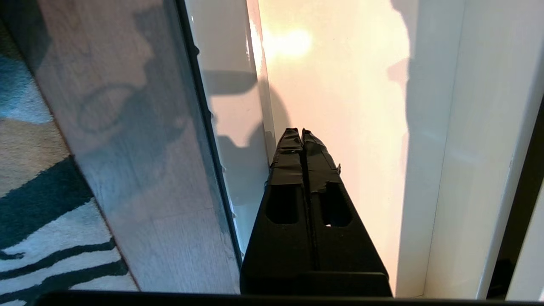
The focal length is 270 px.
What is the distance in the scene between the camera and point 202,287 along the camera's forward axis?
26.02 inches

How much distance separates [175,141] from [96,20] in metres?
0.22

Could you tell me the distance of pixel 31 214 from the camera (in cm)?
49.1

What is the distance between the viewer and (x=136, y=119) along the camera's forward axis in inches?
18.88

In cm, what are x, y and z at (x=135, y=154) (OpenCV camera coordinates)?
(-25.4, 0.0, 50.2)

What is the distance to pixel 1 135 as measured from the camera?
0.43m

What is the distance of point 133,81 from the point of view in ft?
1.50

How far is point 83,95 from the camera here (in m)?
0.45

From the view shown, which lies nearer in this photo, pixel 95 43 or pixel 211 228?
pixel 95 43

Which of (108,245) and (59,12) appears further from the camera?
(108,245)

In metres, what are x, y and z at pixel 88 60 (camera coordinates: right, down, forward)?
(-0.294, -0.151, 0.430)

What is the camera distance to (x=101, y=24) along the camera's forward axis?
414mm

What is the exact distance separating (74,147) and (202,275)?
393mm

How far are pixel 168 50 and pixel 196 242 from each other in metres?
0.40

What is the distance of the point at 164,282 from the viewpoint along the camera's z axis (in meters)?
0.63

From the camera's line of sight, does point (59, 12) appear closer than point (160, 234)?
Yes

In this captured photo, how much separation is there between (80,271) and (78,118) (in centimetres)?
32.6

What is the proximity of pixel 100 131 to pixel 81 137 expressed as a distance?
0.106 ft

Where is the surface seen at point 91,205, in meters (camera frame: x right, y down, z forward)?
(-0.344, 0.097, 0.512)

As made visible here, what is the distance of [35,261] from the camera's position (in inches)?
20.72

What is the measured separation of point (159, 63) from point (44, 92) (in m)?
0.18
